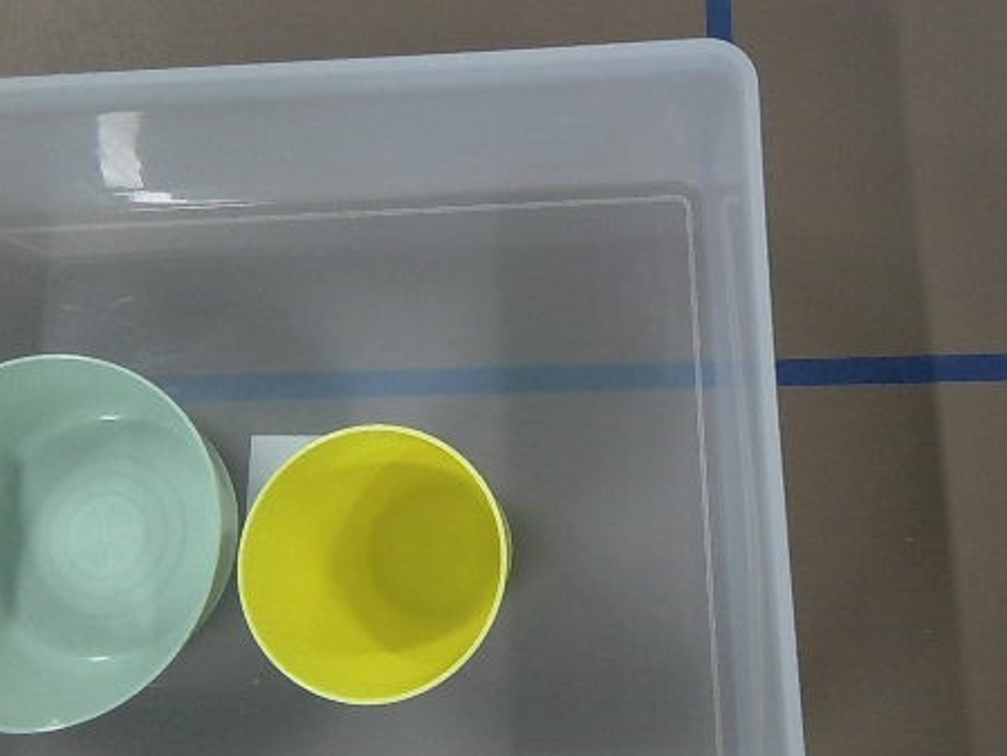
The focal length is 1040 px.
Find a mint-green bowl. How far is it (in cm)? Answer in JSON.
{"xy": [66, 501], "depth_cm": 38.4}
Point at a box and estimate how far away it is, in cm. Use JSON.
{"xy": [499, 250], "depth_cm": 39.7}
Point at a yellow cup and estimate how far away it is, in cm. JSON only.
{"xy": [375, 552], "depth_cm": 37.4}
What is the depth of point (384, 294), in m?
0.396
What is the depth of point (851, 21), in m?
0.410
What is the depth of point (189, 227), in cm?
40.3
